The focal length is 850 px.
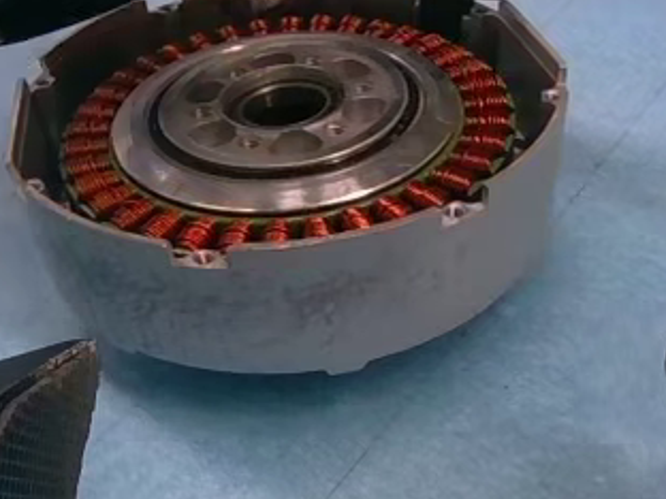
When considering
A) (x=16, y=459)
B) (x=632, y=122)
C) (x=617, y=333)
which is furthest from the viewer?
(x=632, y=122)

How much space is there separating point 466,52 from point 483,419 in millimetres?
71

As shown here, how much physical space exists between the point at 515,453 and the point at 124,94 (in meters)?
0.10

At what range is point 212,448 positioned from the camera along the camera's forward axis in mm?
133

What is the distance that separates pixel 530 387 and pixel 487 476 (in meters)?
0.02

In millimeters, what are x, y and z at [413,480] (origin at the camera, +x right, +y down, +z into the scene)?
(12, 35, 126)

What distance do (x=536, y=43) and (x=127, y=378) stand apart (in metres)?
0.09

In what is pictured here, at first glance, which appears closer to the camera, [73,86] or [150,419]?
[150,419]

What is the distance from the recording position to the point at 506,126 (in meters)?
0.14

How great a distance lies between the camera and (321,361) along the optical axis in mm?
125

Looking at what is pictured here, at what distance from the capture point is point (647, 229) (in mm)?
164

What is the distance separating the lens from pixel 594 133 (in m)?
0.19

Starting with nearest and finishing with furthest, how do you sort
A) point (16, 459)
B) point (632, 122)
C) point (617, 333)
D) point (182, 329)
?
1. point (16, 459)
2. point (182, 329)
3. point (617, 333)
4. point (632, 122)

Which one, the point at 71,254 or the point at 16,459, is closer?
the point at 16,459

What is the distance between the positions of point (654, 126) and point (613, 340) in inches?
2.59

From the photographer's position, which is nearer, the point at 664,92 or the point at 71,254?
the point at 71,254

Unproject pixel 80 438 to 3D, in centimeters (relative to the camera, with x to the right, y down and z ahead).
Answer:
(-2.8, 2.1, 9.1)

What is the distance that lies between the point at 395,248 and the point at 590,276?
0.183 ft

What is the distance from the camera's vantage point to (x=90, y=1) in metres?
0.17

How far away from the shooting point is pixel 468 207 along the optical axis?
118 millimetres

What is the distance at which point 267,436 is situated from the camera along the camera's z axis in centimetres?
13.4

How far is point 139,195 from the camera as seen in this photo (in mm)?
136

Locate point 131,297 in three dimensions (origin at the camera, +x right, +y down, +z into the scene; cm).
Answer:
(-3.0, 0.7, 12.2)
